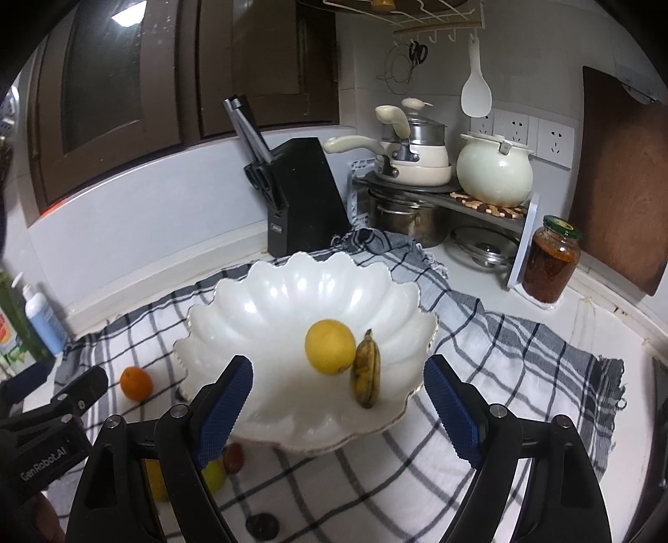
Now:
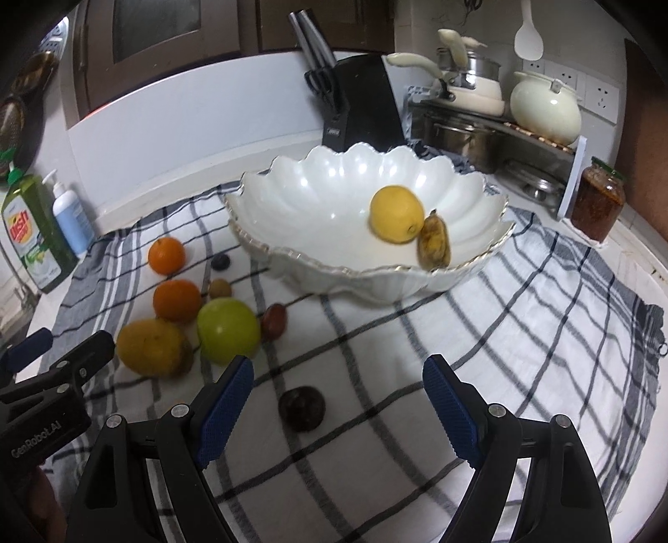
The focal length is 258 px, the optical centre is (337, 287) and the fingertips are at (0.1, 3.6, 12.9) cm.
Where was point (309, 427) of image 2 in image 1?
[269, 538]
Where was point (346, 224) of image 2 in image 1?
[290, 349]
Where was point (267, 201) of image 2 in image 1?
[215, 333]
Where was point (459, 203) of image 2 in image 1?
[393, 318]
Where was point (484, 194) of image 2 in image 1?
[417, 310]
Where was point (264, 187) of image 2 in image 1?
[210, 319]
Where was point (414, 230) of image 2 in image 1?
[345, 368]
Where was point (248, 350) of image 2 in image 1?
[216, 485]
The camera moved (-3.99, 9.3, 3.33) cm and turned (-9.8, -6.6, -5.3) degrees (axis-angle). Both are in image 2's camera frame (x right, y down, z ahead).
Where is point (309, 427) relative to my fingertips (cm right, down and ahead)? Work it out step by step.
In image 1: (269, 538)
Lens distortion: too large to triangulate
Depth ≈ 13.5 cm
Right of the camera ≈ -1.7 cm
Down from the camera ≈ 8.2 cm
From the fingertips = (right, down, depth) - fingertips = (-1.7, 8.2, 13.5) - (0.1, 3.6, 12.9) = (-1.8, 4.6, 0.6) cm
Between the fingers? no
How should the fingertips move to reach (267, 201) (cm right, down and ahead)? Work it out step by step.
In image 1: (215, 333)
Lens distortion: too large to triangulate
Depth ≈ 28.3 cm
Right of the camera ≈ -8.2 cm
Down from the camera ≈ -10.0 cm
From the fingertips = (right, down, depth) - fingertips = (-8.2, -10.0, 28.3) - (0.1, 3.6, 12.9) = (-8.3, -13.6, 15.4) cm
Between the fingers? no
